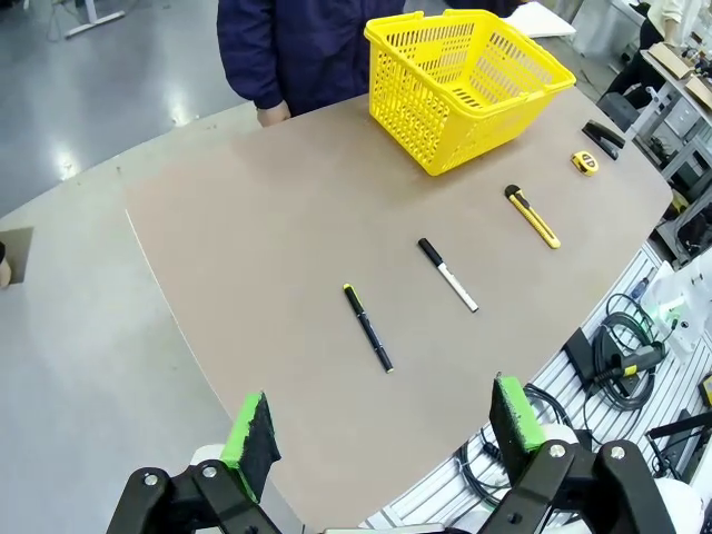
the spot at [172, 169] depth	23.7 inches.
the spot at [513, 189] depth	27.4 inches.
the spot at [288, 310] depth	20.9 inches.
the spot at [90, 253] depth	54.4 inches.
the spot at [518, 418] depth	4.3 inches.
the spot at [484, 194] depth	27.2 inches.
